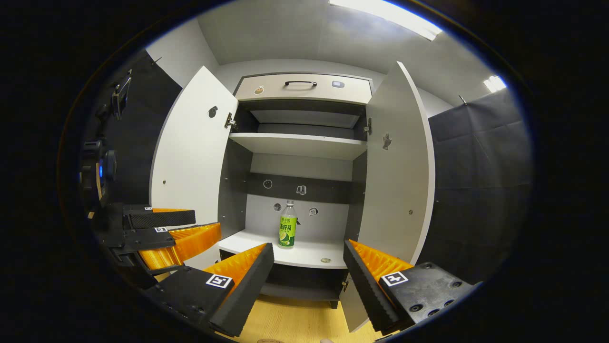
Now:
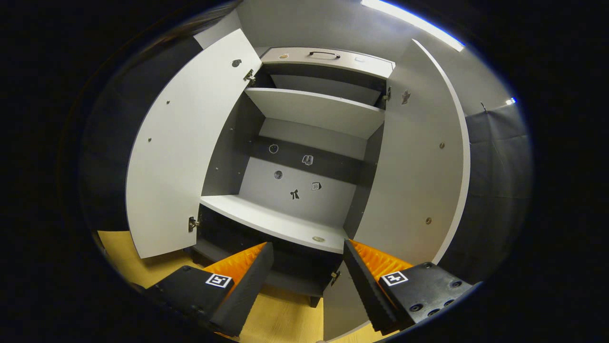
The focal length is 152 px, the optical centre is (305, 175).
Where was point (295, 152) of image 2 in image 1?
[288, 184]
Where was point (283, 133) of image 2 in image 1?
[273, 166]
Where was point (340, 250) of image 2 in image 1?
[345, 265]
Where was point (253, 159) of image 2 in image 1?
[251, 196]
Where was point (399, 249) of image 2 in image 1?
hidden
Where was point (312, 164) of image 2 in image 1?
[306, 193]
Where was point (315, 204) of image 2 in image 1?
[316, 227]
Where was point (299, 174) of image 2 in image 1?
[295, 203]
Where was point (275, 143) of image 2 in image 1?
[268, 178]
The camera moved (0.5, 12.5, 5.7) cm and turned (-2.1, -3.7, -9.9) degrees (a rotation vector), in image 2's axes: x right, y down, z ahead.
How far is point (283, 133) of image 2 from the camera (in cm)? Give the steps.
In image 1: (273, 166)
Lens distortion: too large to triangulate
Estimated depth ≈ 66.8 cm
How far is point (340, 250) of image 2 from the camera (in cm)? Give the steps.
In image 1: (345, 265)
Lens distortion: too large to triangulate
Estimated depth ≈ 37.1 cm
